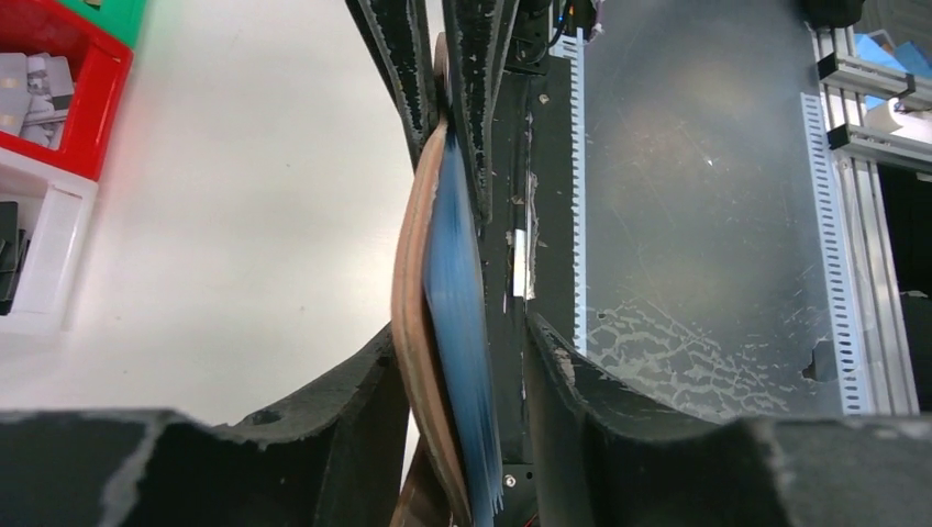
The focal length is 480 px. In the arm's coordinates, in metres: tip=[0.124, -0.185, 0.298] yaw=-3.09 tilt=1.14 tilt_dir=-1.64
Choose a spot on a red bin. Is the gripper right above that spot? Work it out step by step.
Red bin: pixel (40, 26)
Going straight down, the gripper lands at: (392, 364)
Gap right in the picture ≈ -0.280 m
Gap up in the picture ≈ 0.252 m
Picture right, in the arm's axes = (cos(yaw), sin(yaw)) = (cos(-3.09), sin(-3.09)) = (-0.999, -0.052)
Picture up, in the arm's axes = (-sin(yaw), cos(yaw)) = (0.052, -0.999)
Move = gap right × picture right + gap up × picture up = -0.280 × (-0.999, -0.052) + 0.252 × (0.052, -0.999) = (0.293, -0.237) m
New position = tip + move = (0.124, -0.185) + (0.293, -0.237) = (0.417, -0.422) m
Length of the move = √(0.293² + (-0.237)²) = 0.377 m
Lined up (within 0.02 m)? 0.377 ≥ 0.02, so no
